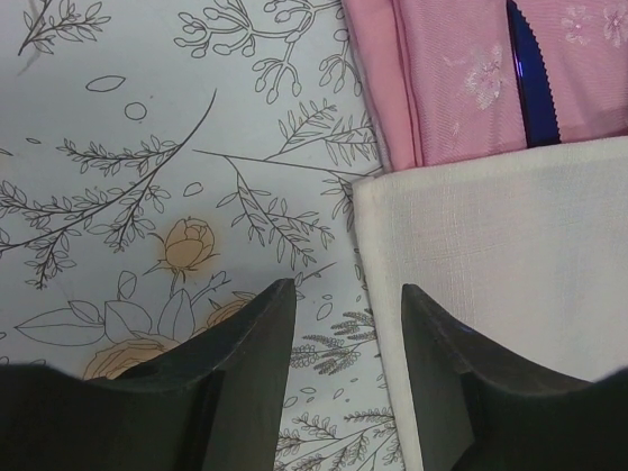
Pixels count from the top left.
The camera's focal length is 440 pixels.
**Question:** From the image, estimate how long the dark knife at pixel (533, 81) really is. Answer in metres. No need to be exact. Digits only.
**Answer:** 0.06

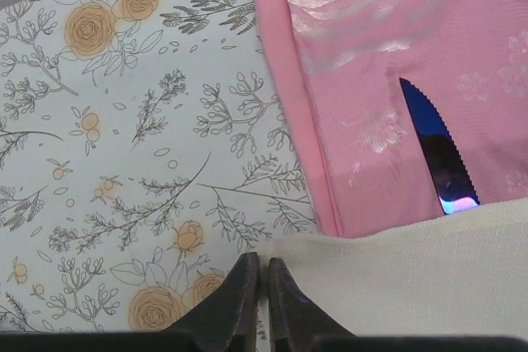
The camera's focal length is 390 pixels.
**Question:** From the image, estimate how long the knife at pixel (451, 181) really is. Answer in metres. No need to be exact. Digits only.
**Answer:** 0.07

